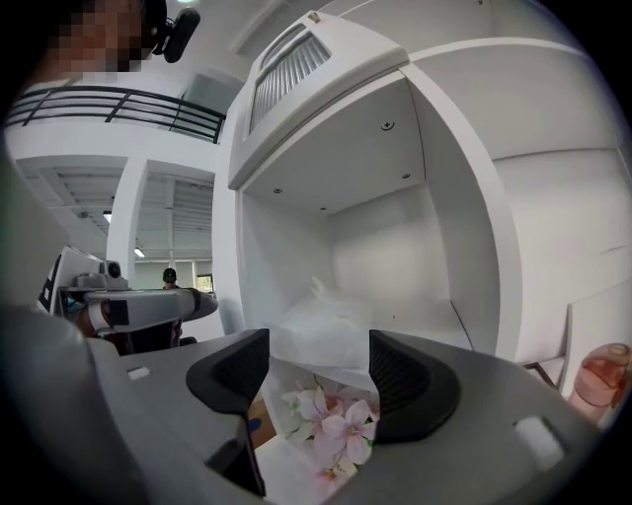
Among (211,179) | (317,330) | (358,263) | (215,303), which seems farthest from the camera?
(211,179)

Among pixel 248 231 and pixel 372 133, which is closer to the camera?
pixel 372 133

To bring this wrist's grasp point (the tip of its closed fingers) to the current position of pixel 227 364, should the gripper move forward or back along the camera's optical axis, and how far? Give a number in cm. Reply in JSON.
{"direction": "back", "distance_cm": 5.7}

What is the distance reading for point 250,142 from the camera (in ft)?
0.590

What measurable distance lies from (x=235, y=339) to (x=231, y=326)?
1022 mm

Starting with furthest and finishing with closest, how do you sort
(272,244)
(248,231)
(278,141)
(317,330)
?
(272,244) → (248,231) → (278,141) → (317,330)

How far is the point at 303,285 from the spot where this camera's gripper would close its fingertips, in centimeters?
18.6

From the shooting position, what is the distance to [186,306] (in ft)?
0.326

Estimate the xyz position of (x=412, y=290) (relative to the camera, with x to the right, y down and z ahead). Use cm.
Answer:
(19.2, 7.5, 26.8)

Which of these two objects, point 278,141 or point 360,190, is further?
point 360,190

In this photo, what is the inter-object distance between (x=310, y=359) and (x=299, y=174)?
0.228 metres

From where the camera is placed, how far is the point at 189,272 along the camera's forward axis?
434.8 centimetres

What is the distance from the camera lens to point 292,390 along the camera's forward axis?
0.186m

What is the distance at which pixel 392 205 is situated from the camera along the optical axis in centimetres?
29.3

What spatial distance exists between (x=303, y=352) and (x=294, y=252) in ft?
0.643

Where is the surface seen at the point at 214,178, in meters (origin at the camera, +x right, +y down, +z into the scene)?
(-1.217, -0.899, 1.458)

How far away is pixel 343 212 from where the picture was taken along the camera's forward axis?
37.0 cm

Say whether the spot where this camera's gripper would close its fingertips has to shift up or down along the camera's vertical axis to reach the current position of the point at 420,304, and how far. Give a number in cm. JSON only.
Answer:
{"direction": "down", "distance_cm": 4.9}

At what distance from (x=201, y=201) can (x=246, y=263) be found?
271.7 cm

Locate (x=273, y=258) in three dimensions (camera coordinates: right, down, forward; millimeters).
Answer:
(-75, 9, 247)

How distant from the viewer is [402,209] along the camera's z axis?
280 mm

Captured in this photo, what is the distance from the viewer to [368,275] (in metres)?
0.330

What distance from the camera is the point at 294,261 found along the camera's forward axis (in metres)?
0.285

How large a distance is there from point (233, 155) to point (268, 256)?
20.1 centimetres

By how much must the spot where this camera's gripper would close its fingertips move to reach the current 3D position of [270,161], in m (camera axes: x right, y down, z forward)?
(-0.054, -0.174, 0.065)

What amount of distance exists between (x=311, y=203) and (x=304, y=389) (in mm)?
328

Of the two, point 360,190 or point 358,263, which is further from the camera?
point 358,263
